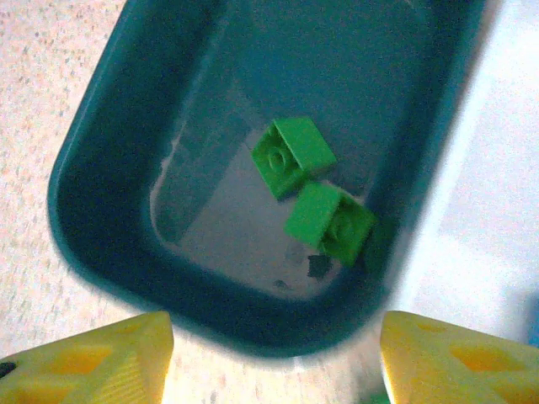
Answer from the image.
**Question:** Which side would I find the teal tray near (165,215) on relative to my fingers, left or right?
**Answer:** Left

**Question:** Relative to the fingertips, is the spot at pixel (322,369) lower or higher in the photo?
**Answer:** Lower

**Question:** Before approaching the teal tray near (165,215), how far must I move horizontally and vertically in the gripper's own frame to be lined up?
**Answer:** 7.0 cm left, 2.8 cm down

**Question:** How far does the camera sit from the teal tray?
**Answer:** 21.4 cm

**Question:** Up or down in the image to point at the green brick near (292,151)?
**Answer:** Up

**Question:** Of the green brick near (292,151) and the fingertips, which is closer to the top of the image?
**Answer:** The green brick near (292,151)

